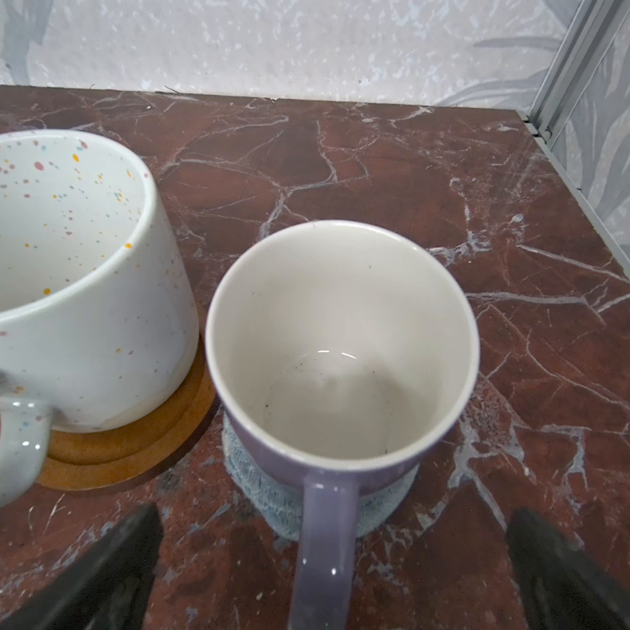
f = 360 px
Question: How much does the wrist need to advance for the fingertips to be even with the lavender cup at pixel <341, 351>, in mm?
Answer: around 113 millimeters

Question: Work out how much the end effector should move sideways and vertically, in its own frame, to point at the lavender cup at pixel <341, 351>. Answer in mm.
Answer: 9 millimeters right, 20 millimeters down

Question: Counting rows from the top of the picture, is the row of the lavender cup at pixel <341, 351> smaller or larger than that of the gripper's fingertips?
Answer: smaller

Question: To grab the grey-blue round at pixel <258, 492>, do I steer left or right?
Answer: left

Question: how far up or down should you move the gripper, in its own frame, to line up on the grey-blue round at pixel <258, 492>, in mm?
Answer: 54 millimeters down

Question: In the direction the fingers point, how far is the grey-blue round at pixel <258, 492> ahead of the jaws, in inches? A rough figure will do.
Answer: around 2 inches

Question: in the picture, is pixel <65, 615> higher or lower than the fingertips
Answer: lower

